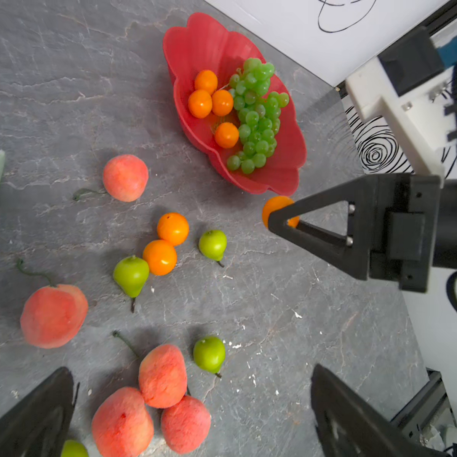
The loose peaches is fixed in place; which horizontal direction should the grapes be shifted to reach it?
left
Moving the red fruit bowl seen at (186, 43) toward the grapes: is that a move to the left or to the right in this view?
right
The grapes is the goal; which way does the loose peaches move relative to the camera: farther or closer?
farther
